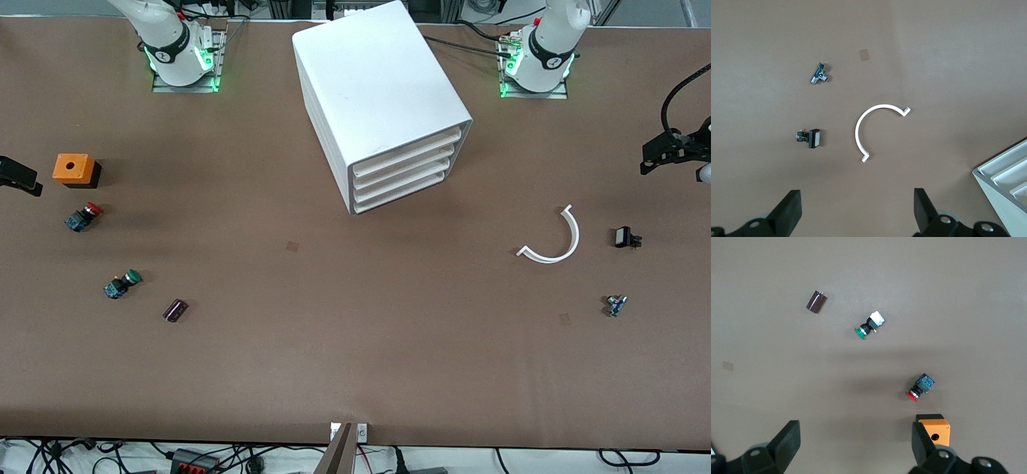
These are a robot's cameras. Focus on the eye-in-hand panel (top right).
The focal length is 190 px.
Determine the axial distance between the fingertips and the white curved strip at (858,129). 37.1 cm
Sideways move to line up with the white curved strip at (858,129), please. left by 2.6 cm
